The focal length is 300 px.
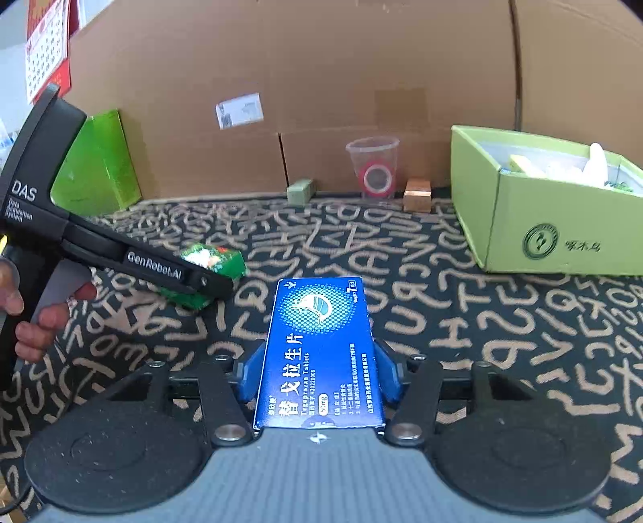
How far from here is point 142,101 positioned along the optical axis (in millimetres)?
412

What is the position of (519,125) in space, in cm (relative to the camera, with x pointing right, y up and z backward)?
(26.1, 19.0, -28.7)

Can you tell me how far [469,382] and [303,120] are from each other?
15.31 inches

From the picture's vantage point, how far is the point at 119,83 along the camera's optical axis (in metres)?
0.396

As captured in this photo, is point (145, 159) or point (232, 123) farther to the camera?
point (145, 159)

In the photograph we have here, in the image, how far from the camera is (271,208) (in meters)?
0.383

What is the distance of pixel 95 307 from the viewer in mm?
235

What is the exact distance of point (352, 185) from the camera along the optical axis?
1.349 ft

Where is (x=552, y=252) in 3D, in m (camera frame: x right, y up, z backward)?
(0.195, 0.016, -0.191)

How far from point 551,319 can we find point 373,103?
0.320 metres

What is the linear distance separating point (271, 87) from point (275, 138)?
7.9 cm

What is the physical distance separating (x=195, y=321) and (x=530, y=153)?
1.299 ft

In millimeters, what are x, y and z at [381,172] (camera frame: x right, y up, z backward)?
(77, 119, -340)

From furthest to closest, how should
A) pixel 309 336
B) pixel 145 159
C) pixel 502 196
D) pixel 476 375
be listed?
1. pixel 145 159
2. pixel 502 196
3. pixel 309 336
4. pixel 476 375

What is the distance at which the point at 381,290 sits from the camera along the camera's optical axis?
219 millimetres

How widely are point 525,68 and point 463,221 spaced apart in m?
0.233

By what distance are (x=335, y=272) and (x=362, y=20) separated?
1.041 ft

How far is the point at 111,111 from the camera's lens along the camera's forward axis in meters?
0.414

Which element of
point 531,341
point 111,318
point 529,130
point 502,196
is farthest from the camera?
point 529,130

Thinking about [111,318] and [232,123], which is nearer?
[111,318]

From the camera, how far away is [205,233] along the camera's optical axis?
0.345m

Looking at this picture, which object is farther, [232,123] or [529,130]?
[232,123]

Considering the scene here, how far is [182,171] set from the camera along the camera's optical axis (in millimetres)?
479
